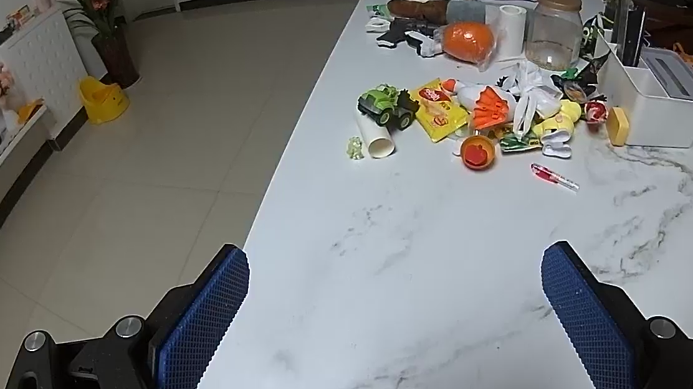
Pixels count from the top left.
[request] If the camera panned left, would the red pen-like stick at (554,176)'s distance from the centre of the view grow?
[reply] Yes
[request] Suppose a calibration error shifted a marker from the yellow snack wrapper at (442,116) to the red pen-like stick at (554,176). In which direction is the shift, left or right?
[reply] Right
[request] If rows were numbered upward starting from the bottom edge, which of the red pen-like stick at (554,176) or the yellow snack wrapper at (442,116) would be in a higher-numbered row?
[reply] The yellow snack wrapper
